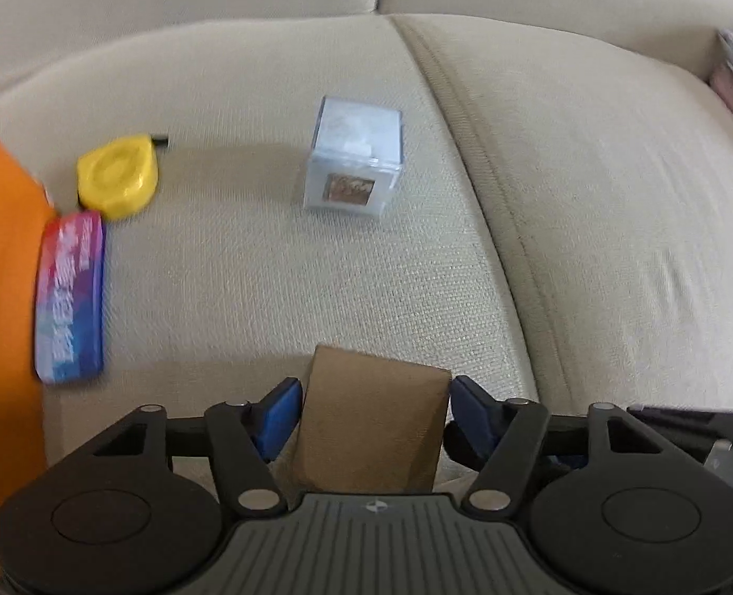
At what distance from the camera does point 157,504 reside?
2.15 inches

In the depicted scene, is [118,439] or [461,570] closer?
[461,570]

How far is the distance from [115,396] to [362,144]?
0.542ft

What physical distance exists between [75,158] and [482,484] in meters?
0.286

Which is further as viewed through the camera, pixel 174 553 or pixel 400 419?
pixel 400 419

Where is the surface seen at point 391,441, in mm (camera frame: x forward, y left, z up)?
(124, -8, -48)

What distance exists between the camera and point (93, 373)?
0.145 m

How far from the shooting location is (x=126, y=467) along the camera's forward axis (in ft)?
0.205

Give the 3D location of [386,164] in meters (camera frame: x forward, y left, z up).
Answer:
(0.171, -0.009, 0.061)

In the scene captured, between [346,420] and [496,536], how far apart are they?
3.14 inches

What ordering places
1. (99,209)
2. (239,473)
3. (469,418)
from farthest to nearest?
(99,209), (469,418), (239,473)

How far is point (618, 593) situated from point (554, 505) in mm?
22

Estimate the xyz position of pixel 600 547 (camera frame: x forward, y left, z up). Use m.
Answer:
(0.043, -0.036, -0.039)

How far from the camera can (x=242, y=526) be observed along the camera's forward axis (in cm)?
5.3

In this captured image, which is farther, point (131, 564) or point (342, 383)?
point (342, 383)

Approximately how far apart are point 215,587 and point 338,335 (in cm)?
13.4

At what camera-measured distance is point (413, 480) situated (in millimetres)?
121

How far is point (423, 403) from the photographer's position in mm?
128

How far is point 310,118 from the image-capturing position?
21.8 centimetres

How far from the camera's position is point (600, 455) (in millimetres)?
67

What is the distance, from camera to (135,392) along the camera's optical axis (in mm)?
152

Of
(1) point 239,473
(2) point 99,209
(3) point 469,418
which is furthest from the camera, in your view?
(2) point 99,209

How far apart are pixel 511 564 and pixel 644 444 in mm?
50
